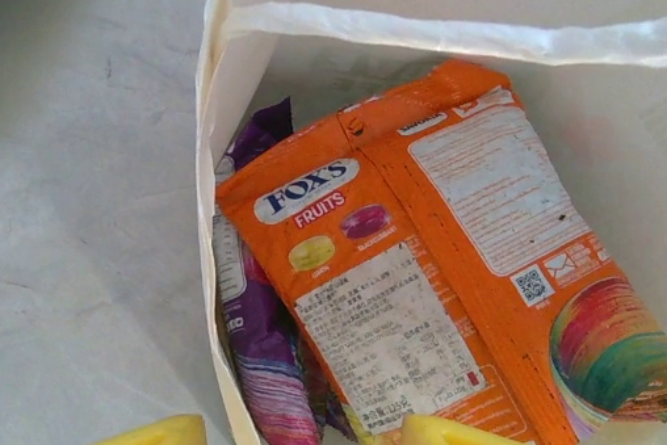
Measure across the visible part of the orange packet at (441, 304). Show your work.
Real size: about 11.1 cm
Endpoints: (327, 372), (583, 221)
Size in the image = sqrt((583 - 327)^2 + (372 - 221)^2) = 297 px
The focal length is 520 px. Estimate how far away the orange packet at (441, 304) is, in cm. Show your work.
Depth = focal length * real size / size in the image = 520 * 11.1 / 297 = 19.4 cm
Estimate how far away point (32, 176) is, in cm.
30.2
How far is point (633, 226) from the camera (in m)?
0.21
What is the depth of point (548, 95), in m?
0.22
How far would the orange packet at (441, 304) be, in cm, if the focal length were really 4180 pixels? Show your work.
Depth = focal length * real size / size in the image = 4180 * 11.1 / 297 = 156.2 cm
